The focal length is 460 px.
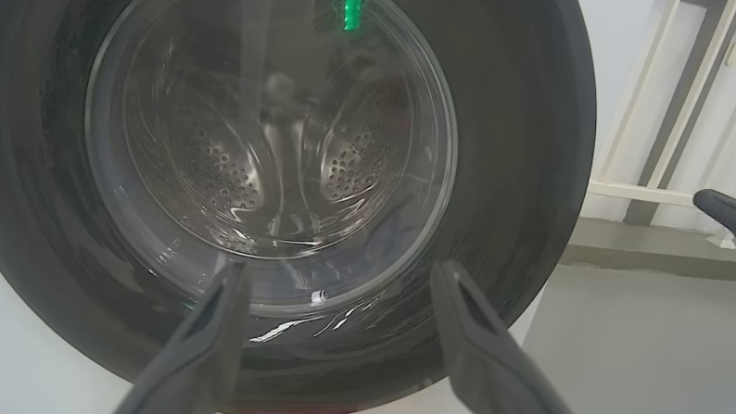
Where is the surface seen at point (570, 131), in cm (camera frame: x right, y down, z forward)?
(15.2, -5.6, 34.4)

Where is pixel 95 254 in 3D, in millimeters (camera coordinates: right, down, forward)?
(-228, 40, 364)

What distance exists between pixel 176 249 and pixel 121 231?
0.178ft

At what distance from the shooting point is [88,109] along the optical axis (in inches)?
13.29

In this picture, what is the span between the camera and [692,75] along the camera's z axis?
55.16 inches

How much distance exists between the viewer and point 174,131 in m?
0.392

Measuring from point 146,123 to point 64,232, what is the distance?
112 millimetres

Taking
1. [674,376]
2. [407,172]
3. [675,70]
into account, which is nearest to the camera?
[407,172]

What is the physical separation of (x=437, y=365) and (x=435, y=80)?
0.851 ft

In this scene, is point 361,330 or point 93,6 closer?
point 93,6

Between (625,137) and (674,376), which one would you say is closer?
(674,376)

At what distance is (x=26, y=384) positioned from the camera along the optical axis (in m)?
0.429

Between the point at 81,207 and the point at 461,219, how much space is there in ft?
1.039

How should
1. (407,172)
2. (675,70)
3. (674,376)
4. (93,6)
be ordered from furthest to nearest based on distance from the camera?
(675,70) > (674,376) > (407,172) > (93,6)

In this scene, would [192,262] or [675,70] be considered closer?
[192,262]

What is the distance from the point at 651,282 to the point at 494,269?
3.774 ft

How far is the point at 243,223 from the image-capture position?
1.456 feet

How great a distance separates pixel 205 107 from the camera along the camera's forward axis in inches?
15.32

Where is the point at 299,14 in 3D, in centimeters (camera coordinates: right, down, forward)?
(-5.3, -15.1, 34.9)

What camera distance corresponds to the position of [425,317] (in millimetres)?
415

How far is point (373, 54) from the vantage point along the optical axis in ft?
1.200

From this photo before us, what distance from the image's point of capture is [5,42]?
0.281 metres

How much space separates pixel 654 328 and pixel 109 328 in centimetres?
114.8
